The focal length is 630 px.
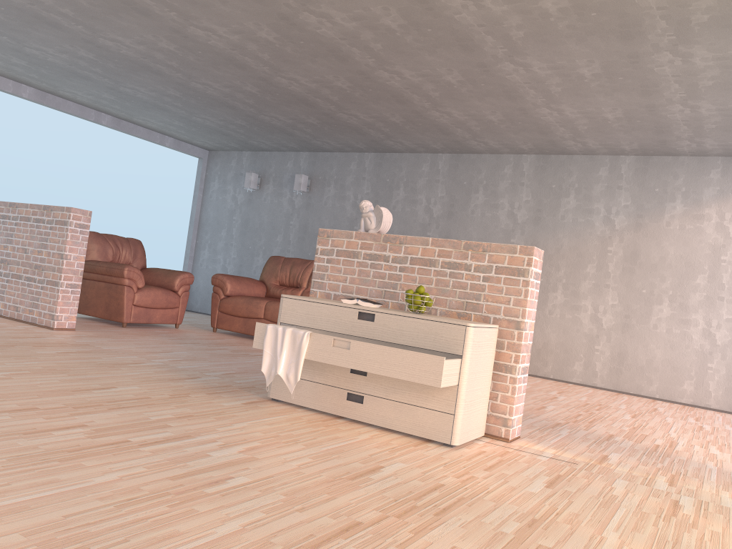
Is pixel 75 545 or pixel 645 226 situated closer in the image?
pixel 75 545

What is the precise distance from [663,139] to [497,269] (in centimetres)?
344

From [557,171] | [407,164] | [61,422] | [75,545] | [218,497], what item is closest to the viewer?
[75,545]

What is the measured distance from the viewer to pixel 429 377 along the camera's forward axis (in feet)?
9.57

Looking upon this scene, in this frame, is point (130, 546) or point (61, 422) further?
point (61, 422)

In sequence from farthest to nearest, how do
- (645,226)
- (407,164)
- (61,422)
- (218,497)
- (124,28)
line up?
(407,164) → (645,226) → (124,28) → (61,422) → (218,497)

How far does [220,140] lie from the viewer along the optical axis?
8785mm

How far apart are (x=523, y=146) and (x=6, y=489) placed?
6.12m

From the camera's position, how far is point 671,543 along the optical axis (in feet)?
6.99

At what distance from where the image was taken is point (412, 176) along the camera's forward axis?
792cm

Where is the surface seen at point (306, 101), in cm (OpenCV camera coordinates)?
(-59, -172, 631)

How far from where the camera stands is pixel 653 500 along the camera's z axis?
2641mm

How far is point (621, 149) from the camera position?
21.3ft

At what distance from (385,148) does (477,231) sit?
1.58m

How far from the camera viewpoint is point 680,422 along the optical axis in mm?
5021

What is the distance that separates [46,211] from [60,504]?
445cm

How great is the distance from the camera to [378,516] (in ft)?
6.60

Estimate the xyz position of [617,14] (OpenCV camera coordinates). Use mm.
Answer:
(1447, -1497, 3651)

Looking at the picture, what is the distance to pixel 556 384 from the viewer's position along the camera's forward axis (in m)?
6.46

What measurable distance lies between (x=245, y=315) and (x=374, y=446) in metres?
4.13

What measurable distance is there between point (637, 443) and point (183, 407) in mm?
2685

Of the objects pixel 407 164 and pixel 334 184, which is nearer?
pixel 407 164

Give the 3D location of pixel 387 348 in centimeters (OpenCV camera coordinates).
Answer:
(10, 35, 304)
